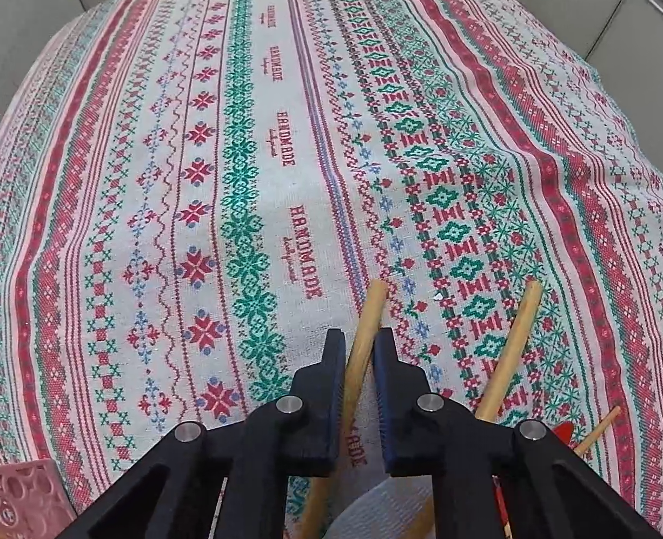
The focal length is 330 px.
which of the patterned tablecloth at 262,105 and point 93,363 does the camera see from farther away
=> the patterned tablecloth at 262,105
which of point 387,43 and point 325,196 does the camera see from farther away
=> point 387,43
which of the wooden chopstick at 371,316 and point 599,37 does the camera see from farther away
=> point 599,37
Estimate the distance that separates the patterned tablecloth at 262,105 and the wooden chopstick at 371,316. Report lengths in millimeters.
=> 134mm
How much is the distance from point 599,37 to point 325,196, in millimeters?
=> 823mm
Find the depth of point 641,215. Report lengths in millimeters.
=> 143mm
Between point 368,297 and point 93,363, how far is it, in millimeters?
=> 136mm
